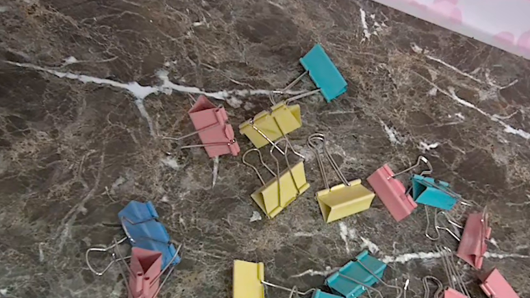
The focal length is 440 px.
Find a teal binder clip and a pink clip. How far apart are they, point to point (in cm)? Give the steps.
Teal binder clip: pixel (358, 276), depth ~ 38.1 cm
Pink clip: pixel (389, 189), depth ~ 42.3 cm
Gap in the image plane ~ 8.1 cm
Depth gap = 42.3 - 38.1 = 4.2 cm
Distance = sqrt(gap in the image plane**2 + depth gap**2) = sqrt(8.1**2 + 4.2**2) = 9.1 cm
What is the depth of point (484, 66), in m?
0.564
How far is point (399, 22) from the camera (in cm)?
53.3
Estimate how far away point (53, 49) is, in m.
0.365
